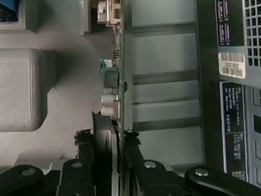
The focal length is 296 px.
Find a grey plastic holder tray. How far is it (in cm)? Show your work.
Location: (1, 91)
Edges: (7, 49), (7, 131)
Size in the image = 131 - 49 = 82 px
Real size ≈ 2.9 cm
Depth = focal length · real size / size in the image = 296 · 2.9 / 82 = 10.5 cm
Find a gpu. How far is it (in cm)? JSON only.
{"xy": [114, 70], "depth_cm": 16.2}
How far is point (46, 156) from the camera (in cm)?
24.1
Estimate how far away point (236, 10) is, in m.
0.20
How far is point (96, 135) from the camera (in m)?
0.15
